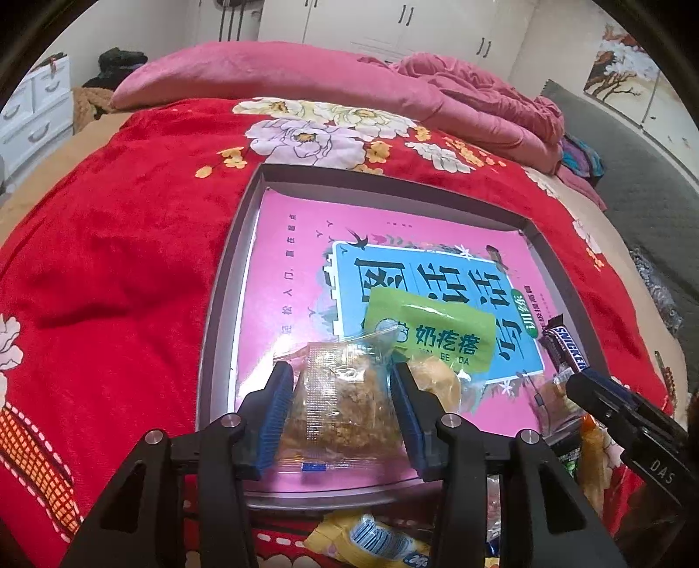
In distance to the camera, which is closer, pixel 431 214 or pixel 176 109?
pixel 431 214

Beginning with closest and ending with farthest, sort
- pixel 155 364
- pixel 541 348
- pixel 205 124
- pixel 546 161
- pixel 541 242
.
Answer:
1. pixel 155 364
2. pixel 541 348
3. pixel 541 242
4. pixel 205 124
5. pixel 546 161

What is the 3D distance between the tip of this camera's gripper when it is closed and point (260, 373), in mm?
43

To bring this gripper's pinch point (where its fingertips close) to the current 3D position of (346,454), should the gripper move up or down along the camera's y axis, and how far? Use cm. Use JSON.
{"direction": "down", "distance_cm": 2.8}

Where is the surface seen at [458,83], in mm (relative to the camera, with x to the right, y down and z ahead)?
(320, -606, 523)

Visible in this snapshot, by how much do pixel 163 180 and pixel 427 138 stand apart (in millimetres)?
388

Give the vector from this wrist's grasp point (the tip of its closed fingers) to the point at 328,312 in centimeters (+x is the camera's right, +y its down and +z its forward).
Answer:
(-0.9, -2.7, 3.2)

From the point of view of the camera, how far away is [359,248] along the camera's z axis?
201mm

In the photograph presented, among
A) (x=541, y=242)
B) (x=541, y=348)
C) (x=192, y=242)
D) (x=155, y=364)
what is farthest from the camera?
(x=541, y=242)

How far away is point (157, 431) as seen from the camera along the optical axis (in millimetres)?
63

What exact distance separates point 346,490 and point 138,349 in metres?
0.138

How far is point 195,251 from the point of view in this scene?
15.9cm

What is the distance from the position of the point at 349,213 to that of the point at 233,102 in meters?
0.355

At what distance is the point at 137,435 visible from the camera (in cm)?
8.9

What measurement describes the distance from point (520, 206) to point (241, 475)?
0.417 meters

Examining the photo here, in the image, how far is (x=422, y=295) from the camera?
187 mm

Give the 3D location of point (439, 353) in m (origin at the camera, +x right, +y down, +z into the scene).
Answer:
(0.053, 0.030, 0.141)

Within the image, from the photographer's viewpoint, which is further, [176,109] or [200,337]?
[176,109]

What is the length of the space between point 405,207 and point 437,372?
171mm

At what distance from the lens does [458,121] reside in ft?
1.623

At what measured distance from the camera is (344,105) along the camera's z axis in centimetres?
42.4

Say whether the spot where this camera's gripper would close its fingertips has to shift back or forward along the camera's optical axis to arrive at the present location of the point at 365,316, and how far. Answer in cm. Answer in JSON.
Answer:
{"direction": "forward", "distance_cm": 2.7}

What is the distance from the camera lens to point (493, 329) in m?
0.137

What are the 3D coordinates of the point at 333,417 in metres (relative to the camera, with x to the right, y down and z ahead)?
(-0.004, 0.047, 0.099)

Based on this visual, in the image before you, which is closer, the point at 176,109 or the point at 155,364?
the point at 155,364

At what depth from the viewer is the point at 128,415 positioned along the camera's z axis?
0.094 m

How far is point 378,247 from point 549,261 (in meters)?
0.204
